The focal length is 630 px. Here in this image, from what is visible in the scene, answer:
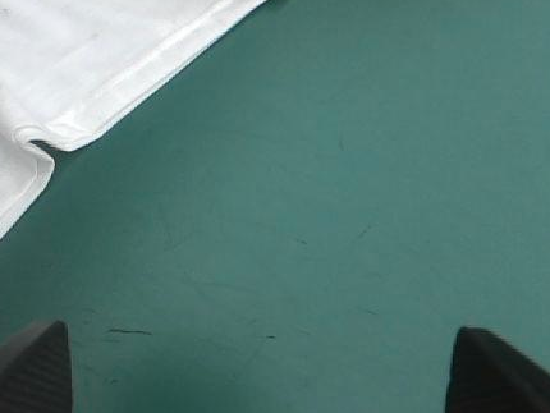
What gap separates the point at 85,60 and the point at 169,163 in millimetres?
77

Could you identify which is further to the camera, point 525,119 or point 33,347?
point 525,119

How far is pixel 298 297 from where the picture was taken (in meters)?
0.348

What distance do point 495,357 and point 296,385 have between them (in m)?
0.242

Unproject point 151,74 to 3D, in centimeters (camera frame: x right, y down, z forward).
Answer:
(-7.2, -7.7, 36.6)

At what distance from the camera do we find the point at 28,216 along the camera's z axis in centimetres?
33.3

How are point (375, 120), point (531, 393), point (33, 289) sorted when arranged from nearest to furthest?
point (531, 393) < point (33, 289) < point (375, 120)

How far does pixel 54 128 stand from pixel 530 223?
28.2 centimetres

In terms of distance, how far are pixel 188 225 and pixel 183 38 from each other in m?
0.115

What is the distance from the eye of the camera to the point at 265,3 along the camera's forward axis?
1.286 ft

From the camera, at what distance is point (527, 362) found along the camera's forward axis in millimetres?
106

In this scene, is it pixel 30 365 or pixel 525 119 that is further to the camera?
pixel 525 119

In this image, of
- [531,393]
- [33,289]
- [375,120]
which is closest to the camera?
[531,393]

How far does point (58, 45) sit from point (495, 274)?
11.20 inches

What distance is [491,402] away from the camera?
104mm

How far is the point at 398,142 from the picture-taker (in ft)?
1.258

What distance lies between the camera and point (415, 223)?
1.220ft

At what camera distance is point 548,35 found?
422 millimetres

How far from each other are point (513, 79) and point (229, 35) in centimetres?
18.2

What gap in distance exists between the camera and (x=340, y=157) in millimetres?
374

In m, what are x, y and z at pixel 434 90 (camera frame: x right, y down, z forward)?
(0.099, -0.072, 0.397)

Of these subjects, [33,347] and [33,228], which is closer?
[33,347]

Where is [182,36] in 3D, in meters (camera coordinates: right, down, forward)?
(-0.055, -0.102, 0.376)
